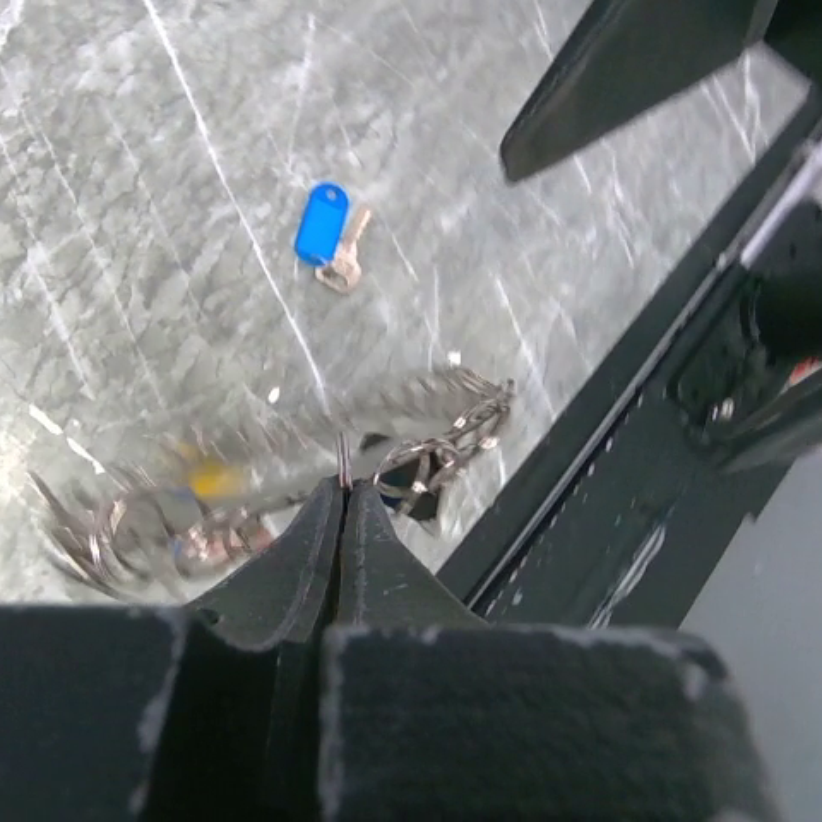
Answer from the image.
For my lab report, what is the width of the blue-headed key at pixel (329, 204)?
0.023m
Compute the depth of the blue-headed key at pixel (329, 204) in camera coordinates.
0.364m
